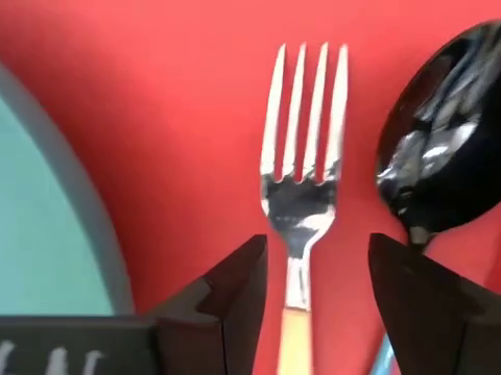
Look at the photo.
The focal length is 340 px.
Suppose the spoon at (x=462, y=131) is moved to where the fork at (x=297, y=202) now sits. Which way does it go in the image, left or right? Left
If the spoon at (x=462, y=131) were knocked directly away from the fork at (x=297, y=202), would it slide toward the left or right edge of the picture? Right
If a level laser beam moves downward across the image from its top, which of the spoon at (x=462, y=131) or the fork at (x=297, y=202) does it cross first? The spoon
